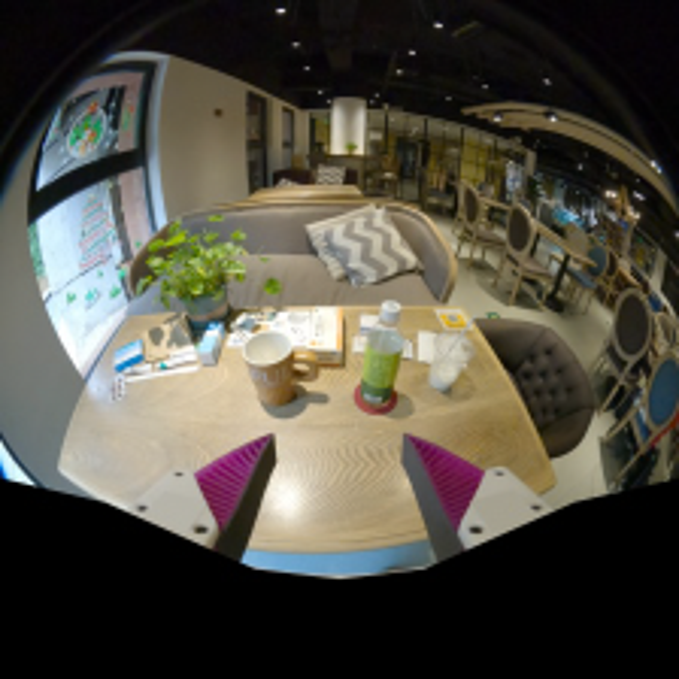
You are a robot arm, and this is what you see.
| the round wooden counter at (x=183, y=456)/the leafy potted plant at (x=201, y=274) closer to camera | The round wooden counter. |
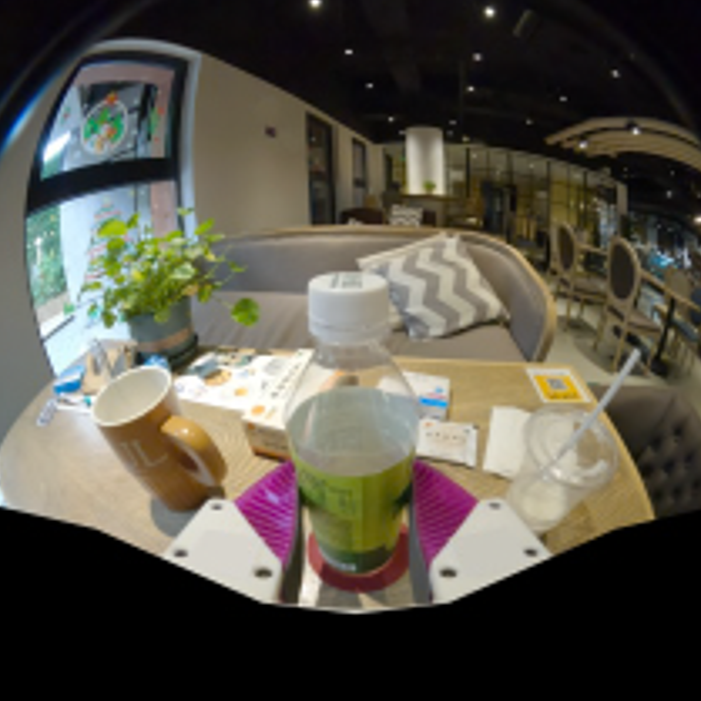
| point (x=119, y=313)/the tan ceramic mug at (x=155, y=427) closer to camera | The tan ceramic mug at (x=155, y=427). |
